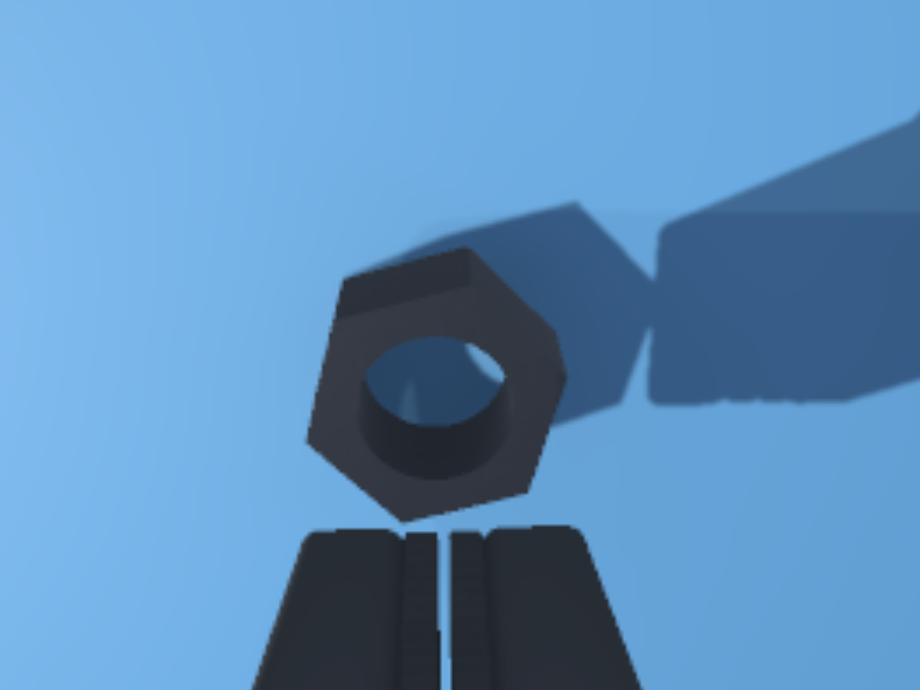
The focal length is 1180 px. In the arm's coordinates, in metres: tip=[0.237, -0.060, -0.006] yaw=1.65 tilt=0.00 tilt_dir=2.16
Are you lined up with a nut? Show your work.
Nut: at (449, 450)
Spot straight below the gripper: (442, 484)
Error right in the picture ~ 0.001 m
Error up in the picture ~ 0.000 m
Picture right, in the arm's axes = (cos(yaw), sin(yaw)) = (cos(1.65), sin(1.65)) = (-0.079, 0.997)
Picture up, in the arm's axes = (-sin(yaw), cos(yaw)) = (-0.997, -0.079)
Move = error right * picture right + error up * picture up = 0.001 * (-0.079, 0.997) + 0.000 * (-0.997, -0.079) = (0.000, 0.001) m
Goal = tip + move = (0.237, -0.060) + (0.000, 0.001) = (0.237, -0.059) m
Length of the move = sqrt(0.000**2 + 0.001**2) = 0.001 m
Lined up (within 0.02 m)? 0.001 < 0.02, so yes
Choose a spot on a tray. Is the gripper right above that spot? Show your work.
Tray: at (599, 47)
Spot straight below the gripper: (442, 484)
Error right in the picture ~ 0.014 m
Error up in the picture ~ 0.033 m
Picture right, in the arm's axes = (cos(yaw), sin(yaw)) = (cos(1.65), sin(1.65)) = (-0.079, 0.997)
Picture up, in the arm's axes = (-sin(yaw), cos(yaw)) = (-0.997, -0.079)
Move = error right * picture right + error up * picture up = 0.014 * (-0.079, 0.997) + 0.033 * (-0.997, -0.079) = (-0.034, 0.011) m
Goal = tip + move = (0.237, -0.060) + (-0.034, 0.011) = (0.203, -0.049) m
Length of the move = sqrt((-0.034)**2 + 0.011**2) = 0.036 m
Lined up (within 0.02 m)? 0.036 >= 0.02, so no
